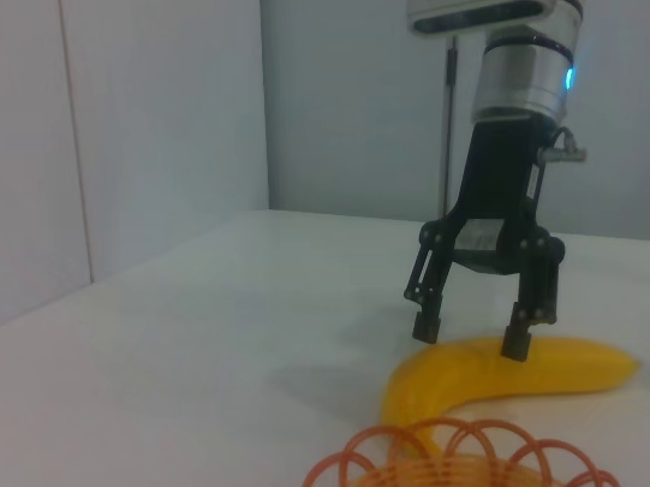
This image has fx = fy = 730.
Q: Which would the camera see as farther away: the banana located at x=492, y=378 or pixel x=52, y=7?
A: pixel x=52, y=7
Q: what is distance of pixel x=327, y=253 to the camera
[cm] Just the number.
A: 85.7
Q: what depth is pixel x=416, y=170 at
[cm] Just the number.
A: 103.8
